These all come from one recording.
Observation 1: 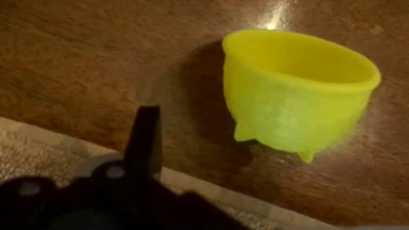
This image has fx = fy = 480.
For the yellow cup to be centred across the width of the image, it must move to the left.
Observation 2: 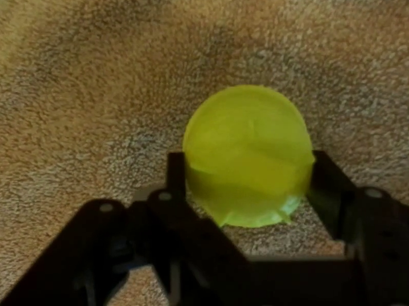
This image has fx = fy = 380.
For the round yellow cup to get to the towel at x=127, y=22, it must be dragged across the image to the left.
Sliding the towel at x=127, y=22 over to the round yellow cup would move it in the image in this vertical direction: down.
